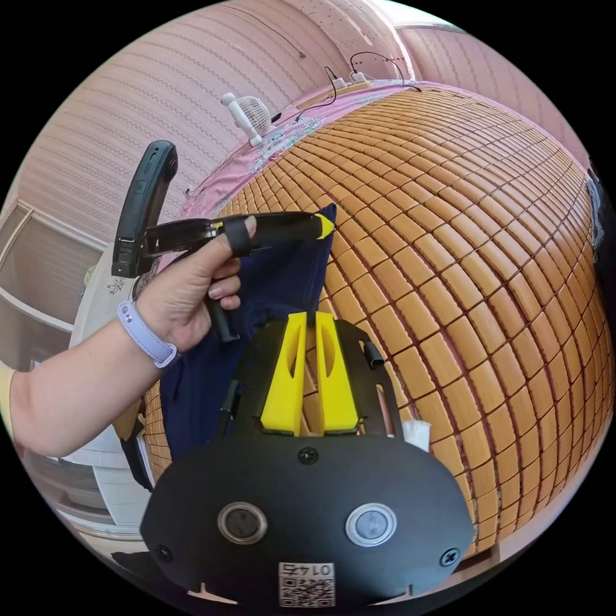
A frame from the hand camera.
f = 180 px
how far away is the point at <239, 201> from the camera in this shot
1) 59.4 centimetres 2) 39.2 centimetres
2

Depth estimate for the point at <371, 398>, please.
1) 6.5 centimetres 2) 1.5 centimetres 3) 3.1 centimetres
1

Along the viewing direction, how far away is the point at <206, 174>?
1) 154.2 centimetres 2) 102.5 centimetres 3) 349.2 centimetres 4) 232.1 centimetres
2

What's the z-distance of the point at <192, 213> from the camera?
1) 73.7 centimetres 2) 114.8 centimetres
1

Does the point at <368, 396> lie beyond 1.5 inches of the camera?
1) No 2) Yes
2

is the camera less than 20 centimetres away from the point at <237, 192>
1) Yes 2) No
2

